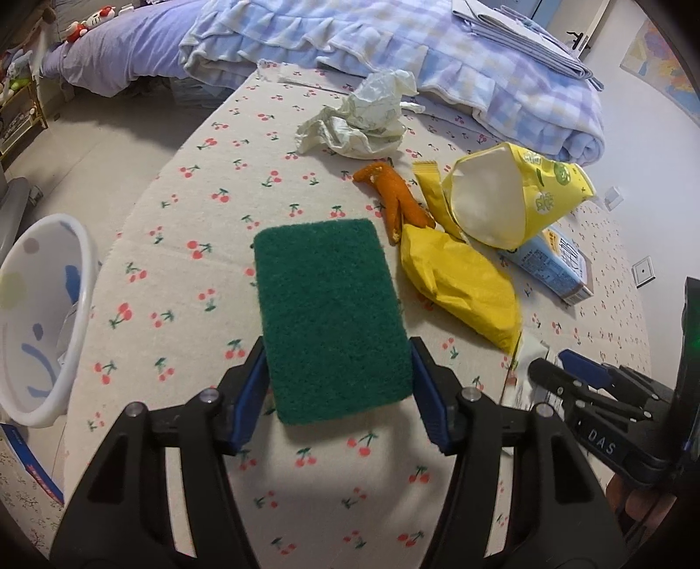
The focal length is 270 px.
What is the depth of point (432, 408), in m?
0.078
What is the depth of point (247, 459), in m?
0.106
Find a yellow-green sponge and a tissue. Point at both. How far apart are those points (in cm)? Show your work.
Yellow-green sponge: pixel (334, 335), depth: about 10.5 cm
Tissue: pixel (365, 129), depth: about 19.4 cm
Gap across the image: about 14.4 cm
Depth gap = 19.4 - 10.5 = 8.9 cm
Distance = sqrt(gap across the image^2 + depth gap^2) = sqrt(14.4^2 + 8.9^2) = 16.9 cm
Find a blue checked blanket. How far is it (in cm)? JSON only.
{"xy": [540, 109], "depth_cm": 21.9}
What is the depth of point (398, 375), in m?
0.103
